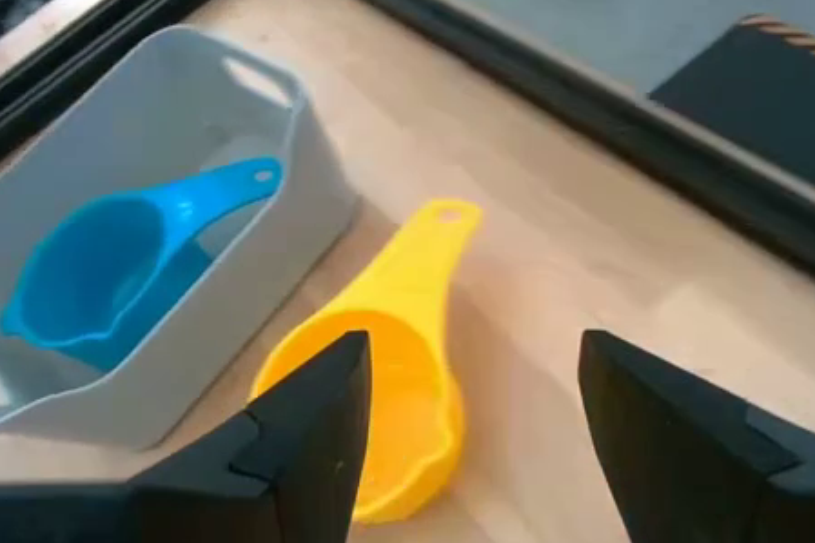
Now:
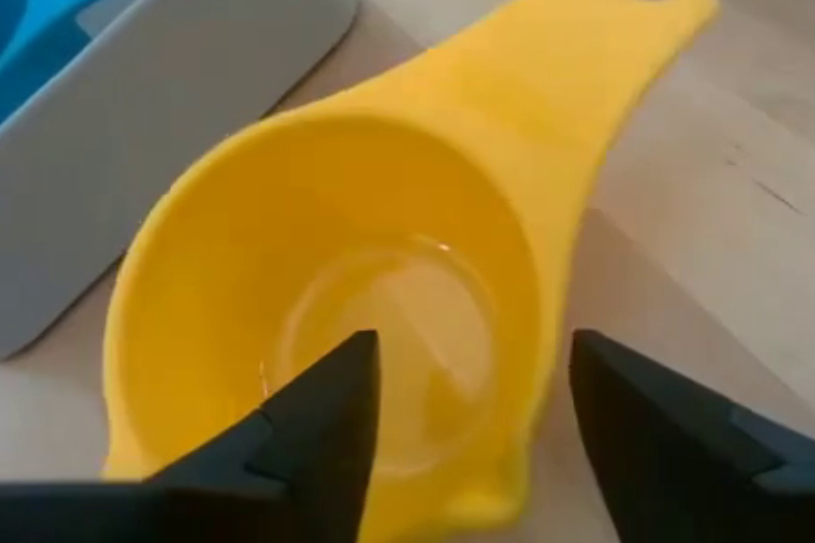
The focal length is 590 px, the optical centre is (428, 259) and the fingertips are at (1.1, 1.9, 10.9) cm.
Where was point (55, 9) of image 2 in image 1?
[185, 234]
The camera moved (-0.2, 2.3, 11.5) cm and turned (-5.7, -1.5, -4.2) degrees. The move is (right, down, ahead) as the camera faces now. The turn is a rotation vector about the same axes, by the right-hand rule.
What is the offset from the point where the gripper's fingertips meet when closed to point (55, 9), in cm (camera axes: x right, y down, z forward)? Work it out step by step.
In image 1: (185, 234)
Lens distortion: small
Without the rotation = (185, 234) rotated by (5.7, 1.5, 4.2) degrees = (205, 158)
Disparity in x = 205 - 55 = 150 px
Pixels from centre = 205 - 428 = -223 px
Depth = (focal length * move right - pixels from centre * move ahead) / disparity = (590 * (-0.2) - (-223) * 11.5) / 150 = (-118 - (-2564.5)) / 150 = 2446.5 / 150 = 16.3 cm
Right of the camera = (x - centre x) * depth / focal length = (55 - 428) * 16.3 / 590 = -10.3 cm
Down from the camera = (y - centre y) * depth / focal length = (9 - 259) * 16.3 / 590 = -6.9 cm
From the fingertips = (right, down, depth) - fingertips = (-10.3, -6.9, 16.3) - (1.1, 1.9, 10.9) = (-11.4, -8.8, 5.4) cm
Between the fingers? no
